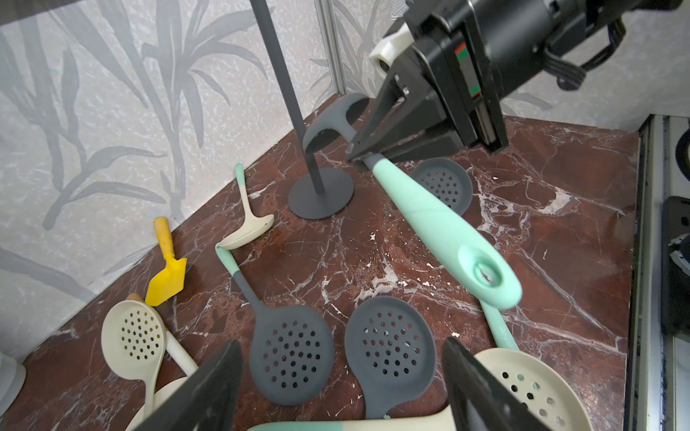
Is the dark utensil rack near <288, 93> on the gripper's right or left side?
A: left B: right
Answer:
A
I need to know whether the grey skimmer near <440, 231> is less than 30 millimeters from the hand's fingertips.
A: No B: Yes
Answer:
A
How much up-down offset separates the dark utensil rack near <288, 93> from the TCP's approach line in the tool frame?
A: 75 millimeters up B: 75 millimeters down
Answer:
A
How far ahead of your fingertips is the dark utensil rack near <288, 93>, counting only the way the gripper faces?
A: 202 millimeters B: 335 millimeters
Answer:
B
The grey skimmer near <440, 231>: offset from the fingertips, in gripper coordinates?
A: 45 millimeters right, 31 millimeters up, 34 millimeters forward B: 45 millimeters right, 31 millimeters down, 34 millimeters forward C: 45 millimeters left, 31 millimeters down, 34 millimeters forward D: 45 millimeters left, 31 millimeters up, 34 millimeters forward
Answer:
A
